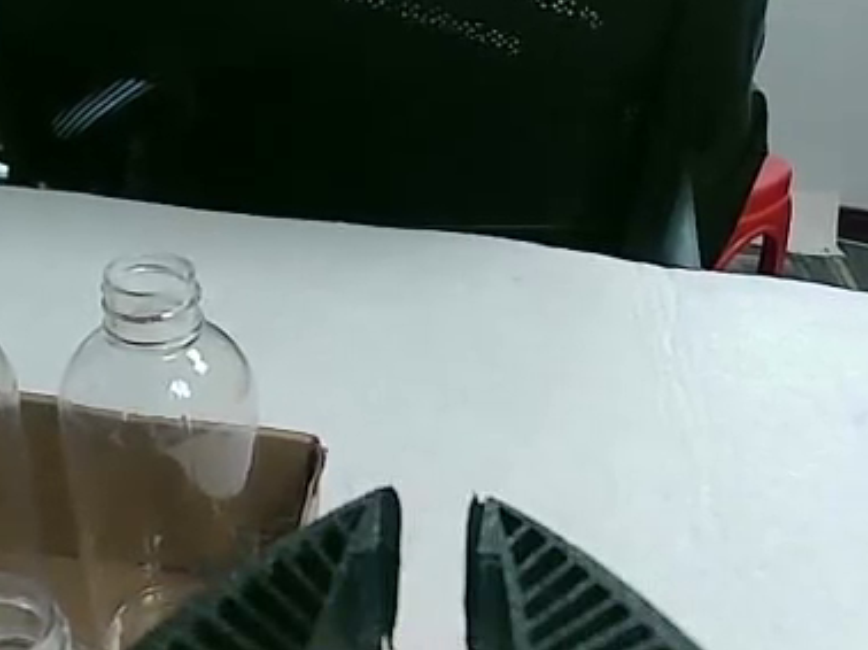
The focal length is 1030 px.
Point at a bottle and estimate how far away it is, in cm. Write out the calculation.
Location: (159, 416)
Edges: (67, 464), (256, 434)
Size in the image = √((256 − 67)² + (464 − 434)²) = 191 px
Actual size ≈ 4.0 cm
Distance from the camera = focal length × actual size ÷ size in the image = 1030 × 4.0 ÷ 191 = 21.6 cm
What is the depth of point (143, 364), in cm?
20.8
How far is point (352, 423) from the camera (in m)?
0.363
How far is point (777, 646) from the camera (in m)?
0.299
